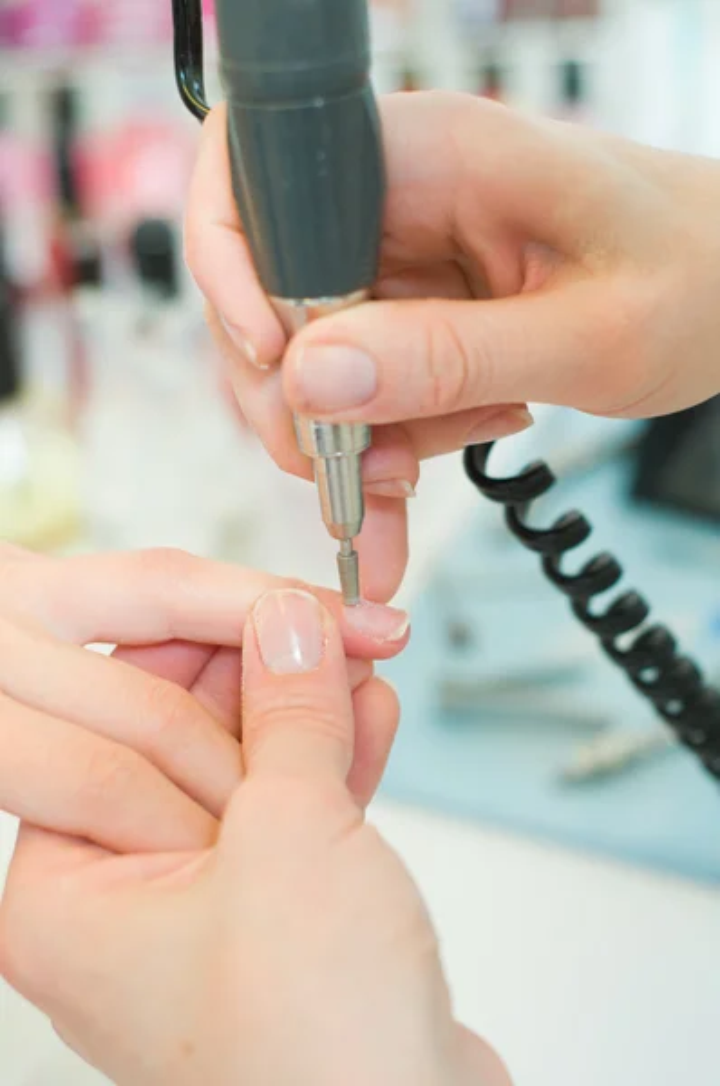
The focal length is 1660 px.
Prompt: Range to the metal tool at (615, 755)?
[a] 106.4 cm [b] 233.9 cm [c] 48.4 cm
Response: c

